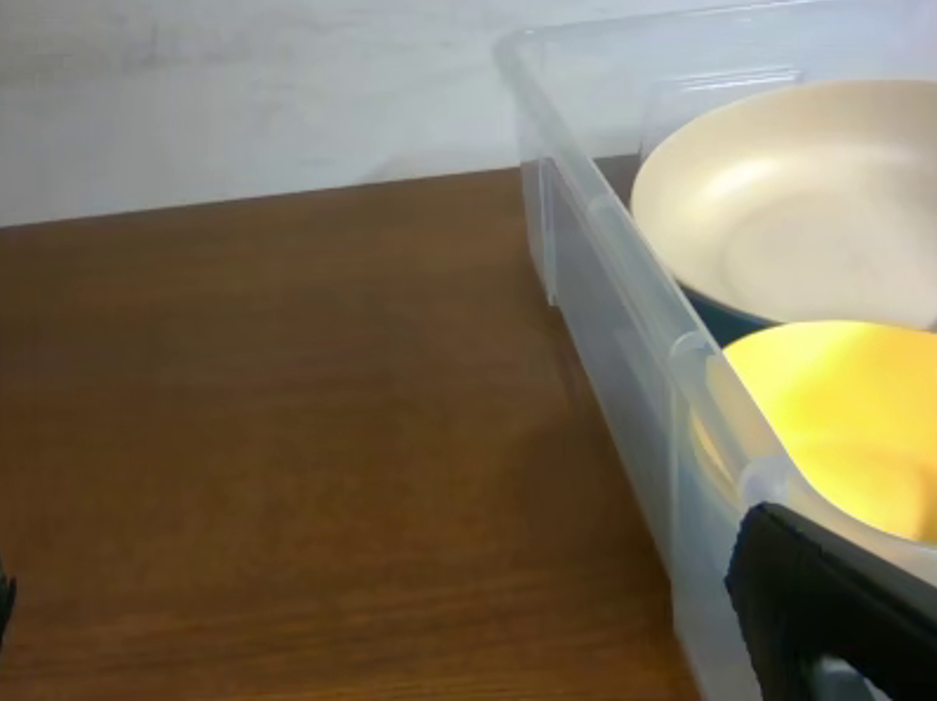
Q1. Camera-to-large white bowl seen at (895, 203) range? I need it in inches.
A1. Roughly 16.0 inches.

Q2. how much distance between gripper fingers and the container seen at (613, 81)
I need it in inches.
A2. Approximately 15.8 inches.

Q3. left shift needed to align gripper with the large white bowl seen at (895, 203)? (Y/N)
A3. N

